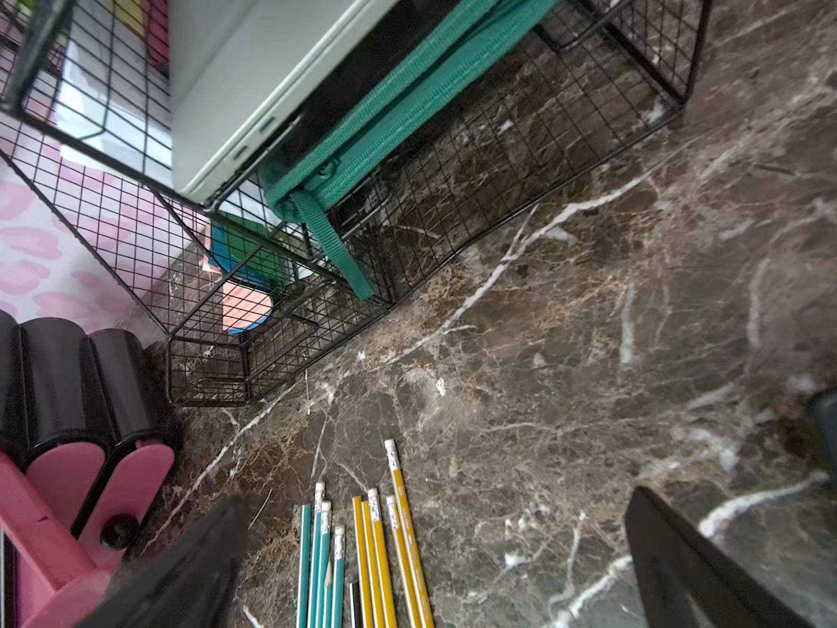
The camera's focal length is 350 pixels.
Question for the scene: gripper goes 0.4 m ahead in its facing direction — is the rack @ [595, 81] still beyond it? No.
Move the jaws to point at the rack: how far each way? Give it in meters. Right: 0.111 m; up: 0.113 m.
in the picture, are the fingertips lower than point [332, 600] No.
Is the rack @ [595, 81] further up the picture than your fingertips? Yes.
